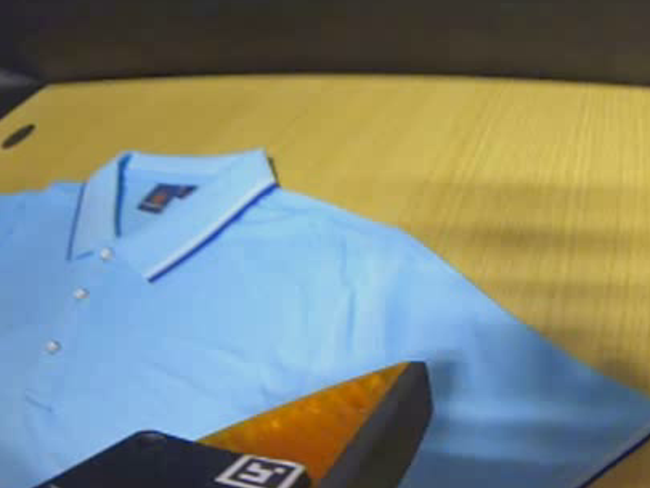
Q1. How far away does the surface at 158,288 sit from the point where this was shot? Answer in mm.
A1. Its depth is about 291 mm.

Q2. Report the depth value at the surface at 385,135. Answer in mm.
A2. Looks like 338 mm.

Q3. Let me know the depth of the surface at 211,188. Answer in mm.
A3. Estimated at 338 mm.

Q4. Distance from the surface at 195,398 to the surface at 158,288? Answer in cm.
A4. It's about 8.9 cm.

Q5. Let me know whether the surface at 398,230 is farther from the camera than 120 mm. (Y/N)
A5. Y.

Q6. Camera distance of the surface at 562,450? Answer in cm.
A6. I'd estimate 15.7 cm.

